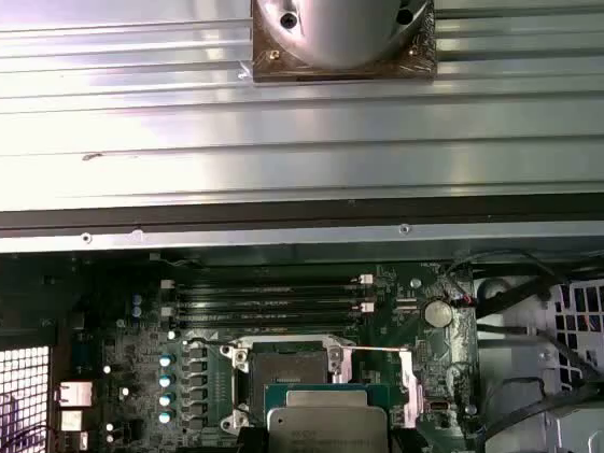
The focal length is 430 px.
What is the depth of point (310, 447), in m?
0.150
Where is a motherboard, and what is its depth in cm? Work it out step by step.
Pixel: (190, 350)
Opposite edges: (97, 372), (477, 372)
Size in pixels = 477 − 97 = 380 px
Physical size ≈ 28.8 cm
Depth = focal length × physical size / size in pixels = 430 × 28.8 / 380 = 32.6 cm
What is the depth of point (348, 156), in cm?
36.4
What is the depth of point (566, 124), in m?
0.358
